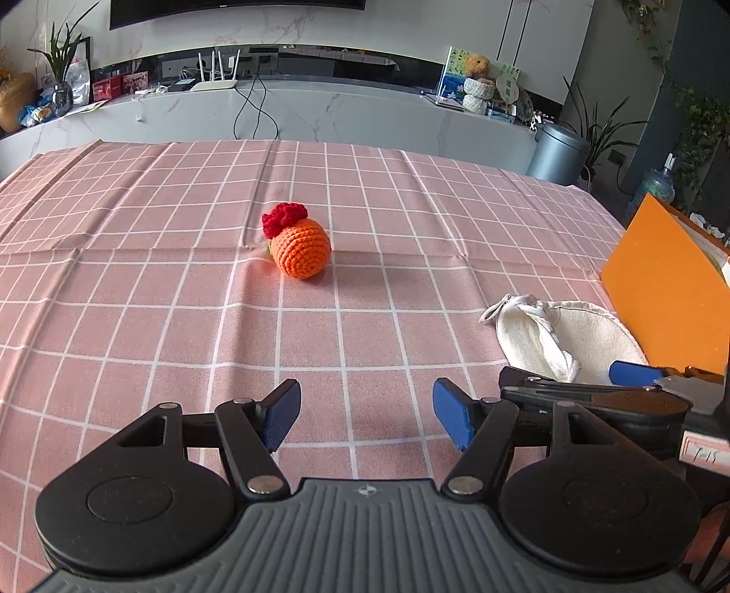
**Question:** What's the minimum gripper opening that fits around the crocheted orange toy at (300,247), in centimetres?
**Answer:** Just about 4.0 centimetres.

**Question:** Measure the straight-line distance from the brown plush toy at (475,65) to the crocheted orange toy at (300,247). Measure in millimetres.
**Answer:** The distance is about 1569 millimetres.

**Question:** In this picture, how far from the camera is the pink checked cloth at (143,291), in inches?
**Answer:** Its depth is about 8.4 inches.

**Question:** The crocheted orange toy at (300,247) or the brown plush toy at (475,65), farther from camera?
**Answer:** Looks like the brown plush toy.

